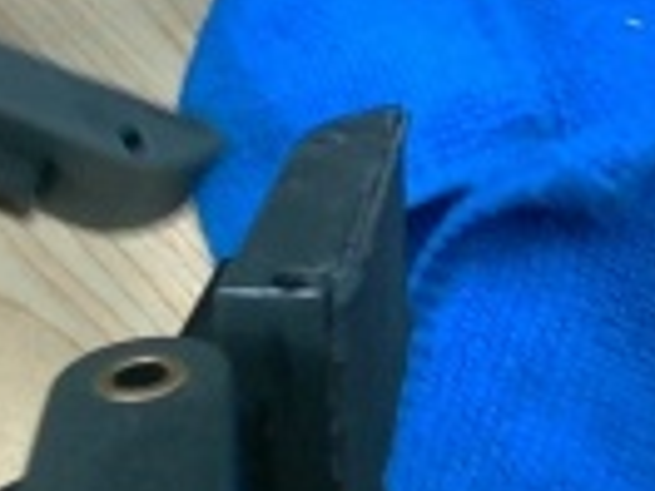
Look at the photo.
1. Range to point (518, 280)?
Point (518, 280) sits about 15.5 centimetres away.
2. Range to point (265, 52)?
Point (265, 52) sits about 18.9 centimetres away.
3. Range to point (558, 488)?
Point (558, 488) sits about 14.1 centimetres away.
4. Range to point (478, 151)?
Point (478, 151) sits about 16.5 centimetres away.
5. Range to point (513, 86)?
Point (513, 86) sits about 17.1 centimetres away.
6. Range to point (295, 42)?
Point (295, 42) sits about 18.8 centimetres away.
